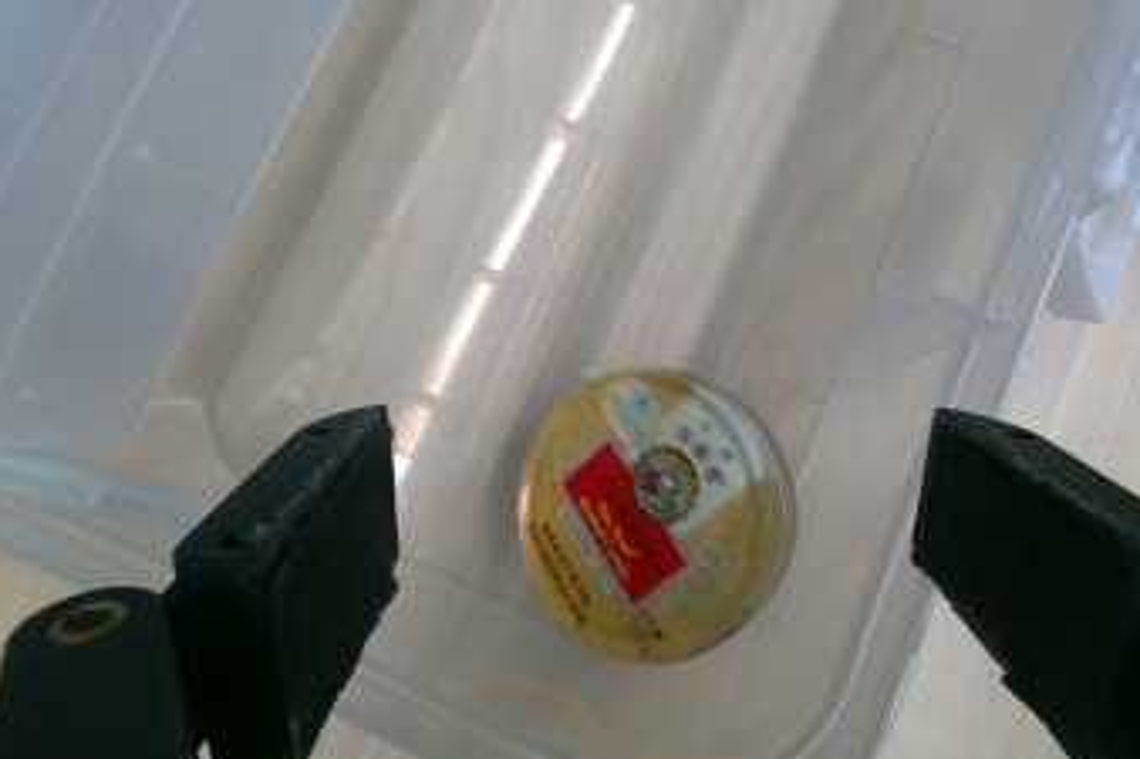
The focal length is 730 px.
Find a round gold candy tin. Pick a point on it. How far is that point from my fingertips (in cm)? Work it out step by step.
Where the fingertips would meet: at (656, 453), depth ≈ 11.4 cm
Round gold candy tin: at (656, 494), depth ≈ 19.1 cm
Ahead = object depth − fingertip depth = 19.1 − 11.4 = 7.7 cm
Right of the fingertips ≈ 0.7 cm
Down from the fingertips ≈ 1.6 cm
Total distance = √(ahead² + right² + down²) = √(7.7² + 0.7² + 1.6²) = 7.9 cm
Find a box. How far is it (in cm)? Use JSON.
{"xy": [258, 214], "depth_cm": 23.6}
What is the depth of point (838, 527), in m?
0.21
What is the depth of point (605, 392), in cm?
19.5
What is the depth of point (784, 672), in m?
0.21
